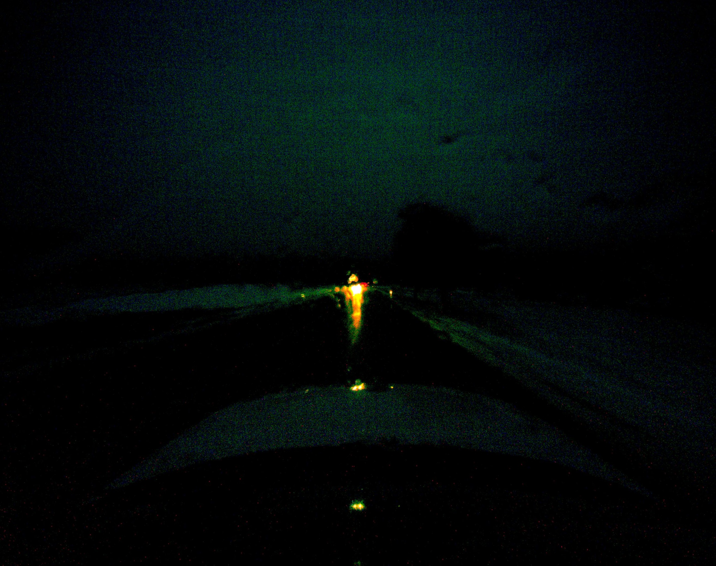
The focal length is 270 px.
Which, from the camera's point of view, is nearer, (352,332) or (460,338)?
(460,338)

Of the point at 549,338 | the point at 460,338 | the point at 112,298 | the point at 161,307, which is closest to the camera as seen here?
the point at 460,338

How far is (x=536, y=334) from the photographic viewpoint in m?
10.8

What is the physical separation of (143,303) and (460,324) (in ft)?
63.3

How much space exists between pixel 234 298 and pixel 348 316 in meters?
17.8

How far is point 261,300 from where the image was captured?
1047 inches

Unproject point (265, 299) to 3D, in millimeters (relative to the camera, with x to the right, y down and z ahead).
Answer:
(-10277, 1877, 28192)

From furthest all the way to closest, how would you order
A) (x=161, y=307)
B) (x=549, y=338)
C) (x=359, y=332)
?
(x=161, y=307)
(x=549, y=338)
(x=359, y=332)

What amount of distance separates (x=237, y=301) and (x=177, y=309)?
8.35 m

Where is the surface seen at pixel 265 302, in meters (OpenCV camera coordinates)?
(-9.35, 1.97, 25.61)

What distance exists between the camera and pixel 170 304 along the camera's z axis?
1754cm

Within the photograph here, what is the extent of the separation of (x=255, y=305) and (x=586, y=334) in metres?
21.8

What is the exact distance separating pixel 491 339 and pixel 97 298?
88.7 feet

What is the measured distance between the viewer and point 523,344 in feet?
25.0

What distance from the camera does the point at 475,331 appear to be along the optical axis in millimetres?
9155

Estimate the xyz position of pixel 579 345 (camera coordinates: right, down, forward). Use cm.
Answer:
(687, 200, 851)

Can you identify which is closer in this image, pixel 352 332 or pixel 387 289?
pixel 352 332

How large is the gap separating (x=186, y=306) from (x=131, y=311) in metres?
3.41

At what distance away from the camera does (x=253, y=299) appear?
27.2 meters

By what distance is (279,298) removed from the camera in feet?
100

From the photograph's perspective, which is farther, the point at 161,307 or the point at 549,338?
the point at 161,307

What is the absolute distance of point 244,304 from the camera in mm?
22408

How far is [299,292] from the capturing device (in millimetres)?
27336
